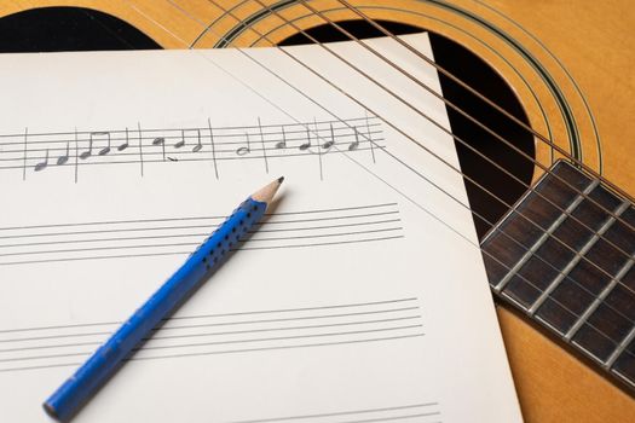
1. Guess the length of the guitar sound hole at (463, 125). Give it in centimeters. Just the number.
9.4
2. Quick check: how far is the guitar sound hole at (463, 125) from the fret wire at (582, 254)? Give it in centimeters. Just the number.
7.2
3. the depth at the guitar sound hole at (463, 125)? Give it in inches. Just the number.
17.7
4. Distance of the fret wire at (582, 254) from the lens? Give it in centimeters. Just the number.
41.8
